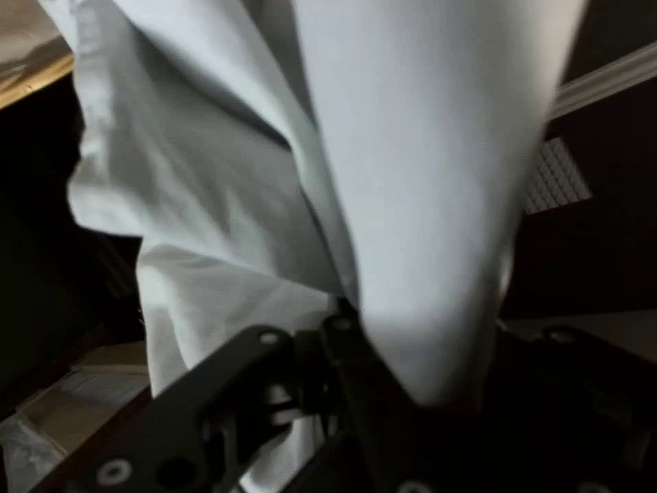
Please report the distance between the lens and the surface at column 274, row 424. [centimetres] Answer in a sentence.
Along the camera's viewing axis, the surface at column 274, row 424 is 12.1 cm out.

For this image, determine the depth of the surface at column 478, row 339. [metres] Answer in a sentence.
Relative to the camera, the surface at column 478, row 339 sits at a depth of 0.108 m.

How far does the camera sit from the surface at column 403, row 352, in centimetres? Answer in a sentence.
The camera sees the surface at column 403, row 352 at a depth of 11.1 cm.

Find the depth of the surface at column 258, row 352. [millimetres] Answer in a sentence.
Seen from the camera, the surface at column 258, row 352 lies at a depth of 111 mm.

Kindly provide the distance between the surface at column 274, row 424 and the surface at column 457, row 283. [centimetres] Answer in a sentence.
The distance of the surface at column 274, row 424 from the surface at column 457, row 283 is about 5.6 cm.

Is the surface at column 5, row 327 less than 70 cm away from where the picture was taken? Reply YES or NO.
NO

